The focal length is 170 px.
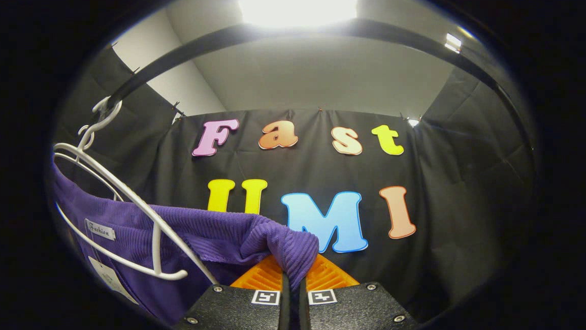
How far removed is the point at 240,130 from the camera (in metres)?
0.941

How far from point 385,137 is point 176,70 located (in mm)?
2507

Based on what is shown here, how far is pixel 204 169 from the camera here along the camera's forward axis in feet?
2.557

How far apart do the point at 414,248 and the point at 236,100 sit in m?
3.036

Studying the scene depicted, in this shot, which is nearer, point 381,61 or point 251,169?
point 251,169

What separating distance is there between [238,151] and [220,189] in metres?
0.256

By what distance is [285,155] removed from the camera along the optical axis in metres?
0.821

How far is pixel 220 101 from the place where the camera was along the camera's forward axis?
2.519m

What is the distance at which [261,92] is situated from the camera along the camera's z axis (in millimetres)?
2338

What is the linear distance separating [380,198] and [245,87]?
2482mm

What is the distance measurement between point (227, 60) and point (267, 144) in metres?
1.881

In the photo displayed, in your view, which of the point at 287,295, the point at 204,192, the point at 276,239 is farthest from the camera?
the point at 204,192

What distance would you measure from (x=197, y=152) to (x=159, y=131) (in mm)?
465

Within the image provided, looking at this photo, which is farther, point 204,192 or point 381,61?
point 381,61

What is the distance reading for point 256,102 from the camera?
8.345ft

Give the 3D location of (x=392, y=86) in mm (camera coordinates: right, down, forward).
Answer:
(1532, -1391, 1904)

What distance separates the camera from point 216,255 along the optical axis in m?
0.121

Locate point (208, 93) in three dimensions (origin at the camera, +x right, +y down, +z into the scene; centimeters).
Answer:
(-138.7, -135.2, 219.2)

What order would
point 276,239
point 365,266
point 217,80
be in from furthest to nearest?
point 217,80, point 365,266, point 276,239

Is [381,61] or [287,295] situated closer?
[287,295]

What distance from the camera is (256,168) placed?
78.1 cm

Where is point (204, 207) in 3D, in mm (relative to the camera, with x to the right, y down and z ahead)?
(-410, 221, 656)

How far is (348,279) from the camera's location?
76 millimetres
